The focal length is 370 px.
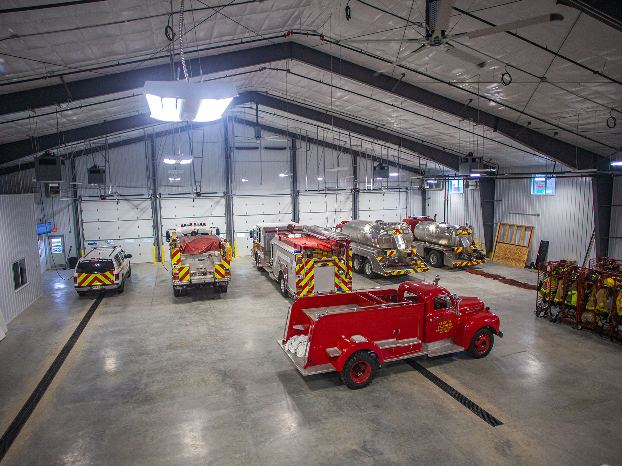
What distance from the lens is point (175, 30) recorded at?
26.4ft

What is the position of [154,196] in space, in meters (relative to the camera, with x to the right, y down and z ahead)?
(-8.82, -2.07, 20.45)

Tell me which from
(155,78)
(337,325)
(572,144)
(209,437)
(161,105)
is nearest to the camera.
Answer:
(161,105)

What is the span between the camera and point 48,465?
5051 mm

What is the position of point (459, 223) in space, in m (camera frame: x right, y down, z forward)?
(9.49, -0.60, 23.84)

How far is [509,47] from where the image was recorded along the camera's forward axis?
8.81 meters

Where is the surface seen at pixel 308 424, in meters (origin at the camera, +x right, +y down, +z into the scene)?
(-0.05, 3.12, 5.99)

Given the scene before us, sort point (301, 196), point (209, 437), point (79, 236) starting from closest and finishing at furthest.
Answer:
point (209, 437) → point (79, 236) → point (301, 196)

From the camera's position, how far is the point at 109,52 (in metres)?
8.36

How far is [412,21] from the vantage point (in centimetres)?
887

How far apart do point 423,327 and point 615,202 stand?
39.8 feet

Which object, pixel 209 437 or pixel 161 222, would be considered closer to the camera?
pixel 209 437

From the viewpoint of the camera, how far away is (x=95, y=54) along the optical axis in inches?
323

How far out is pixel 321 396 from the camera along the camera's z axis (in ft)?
22.3

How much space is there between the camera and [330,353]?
6.99 m

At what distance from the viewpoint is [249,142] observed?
22.1 metres

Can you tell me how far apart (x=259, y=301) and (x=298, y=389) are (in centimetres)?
602

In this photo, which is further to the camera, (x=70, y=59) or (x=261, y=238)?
(x=261, y=238)

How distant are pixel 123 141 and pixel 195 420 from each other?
17.9 metres

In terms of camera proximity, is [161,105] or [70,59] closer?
[161,105]

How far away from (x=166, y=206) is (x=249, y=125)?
6.91 m

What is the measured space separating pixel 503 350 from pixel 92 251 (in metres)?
14.6

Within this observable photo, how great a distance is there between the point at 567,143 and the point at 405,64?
26.1ft
